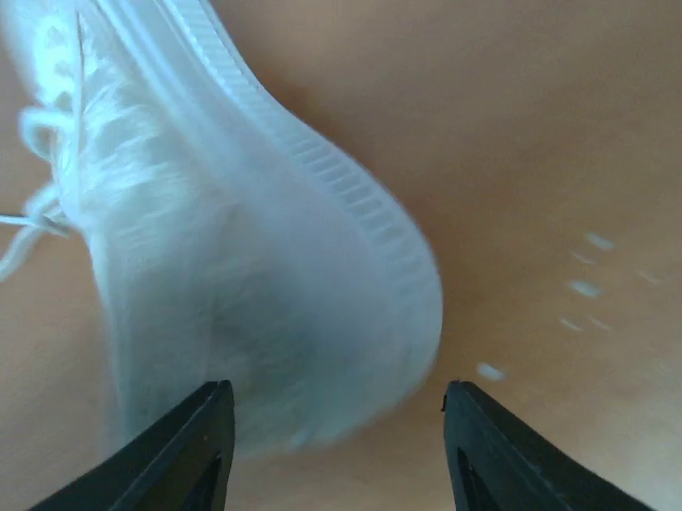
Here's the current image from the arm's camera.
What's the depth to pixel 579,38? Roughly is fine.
14 centimeters.
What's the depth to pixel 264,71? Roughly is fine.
20 centimeters.
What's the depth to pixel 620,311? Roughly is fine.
13 centimeters.
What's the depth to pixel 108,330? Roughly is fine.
24 centimeters.
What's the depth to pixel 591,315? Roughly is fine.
13 centimeters.
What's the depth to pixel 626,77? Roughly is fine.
13 centimeters.
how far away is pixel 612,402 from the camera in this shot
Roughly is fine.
13 centimeters.
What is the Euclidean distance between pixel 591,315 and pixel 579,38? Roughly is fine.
9 centimeters.
